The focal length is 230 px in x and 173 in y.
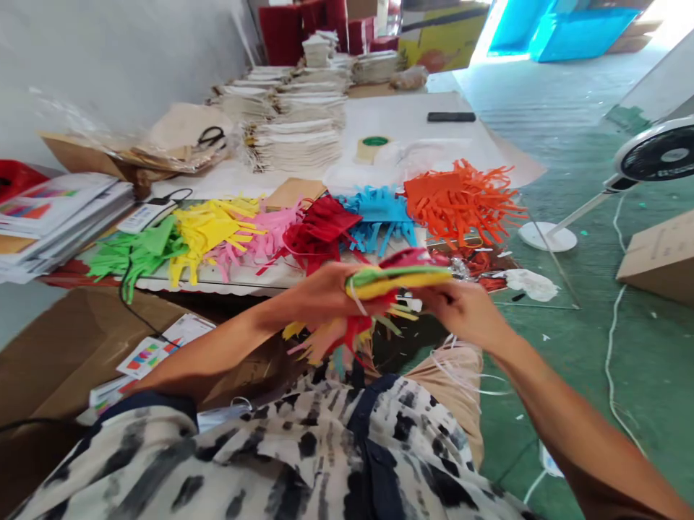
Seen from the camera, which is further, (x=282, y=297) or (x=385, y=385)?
(x=385, y=385)

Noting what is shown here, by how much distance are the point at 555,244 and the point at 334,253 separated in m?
1.602

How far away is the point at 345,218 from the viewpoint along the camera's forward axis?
48.4cm

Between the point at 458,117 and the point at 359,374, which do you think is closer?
the point at 359,374

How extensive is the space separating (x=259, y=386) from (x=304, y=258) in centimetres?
50.3

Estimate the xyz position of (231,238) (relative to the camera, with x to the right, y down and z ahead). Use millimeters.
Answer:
(-252, -62, 478)

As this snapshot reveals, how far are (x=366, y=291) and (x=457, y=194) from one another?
445 mm

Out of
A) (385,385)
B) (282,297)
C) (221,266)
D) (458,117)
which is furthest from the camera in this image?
(458,117)

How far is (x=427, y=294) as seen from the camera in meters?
0.285

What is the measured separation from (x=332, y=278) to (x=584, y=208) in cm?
168.1

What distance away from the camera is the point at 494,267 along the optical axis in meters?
1.153

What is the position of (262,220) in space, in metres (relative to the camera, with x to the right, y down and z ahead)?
(-0.195, -0.121, 0.511)

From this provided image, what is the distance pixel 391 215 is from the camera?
20.20 inches

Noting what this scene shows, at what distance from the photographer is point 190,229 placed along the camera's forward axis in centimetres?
47.6

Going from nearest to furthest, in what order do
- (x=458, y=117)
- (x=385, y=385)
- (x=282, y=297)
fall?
(x=282, y=297), (x=385, y=385), (x=458, y=117)

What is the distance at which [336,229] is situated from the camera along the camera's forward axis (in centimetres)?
44.8

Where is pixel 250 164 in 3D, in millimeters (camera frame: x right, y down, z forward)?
(-296, -384, 673)

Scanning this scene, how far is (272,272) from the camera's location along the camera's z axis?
462mm

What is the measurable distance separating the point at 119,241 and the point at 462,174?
2.941ft

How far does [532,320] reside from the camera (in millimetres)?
1245

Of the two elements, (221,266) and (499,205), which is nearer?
(221,266)

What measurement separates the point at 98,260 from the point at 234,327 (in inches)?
21.80

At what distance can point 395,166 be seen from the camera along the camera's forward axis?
60.1 centimetres
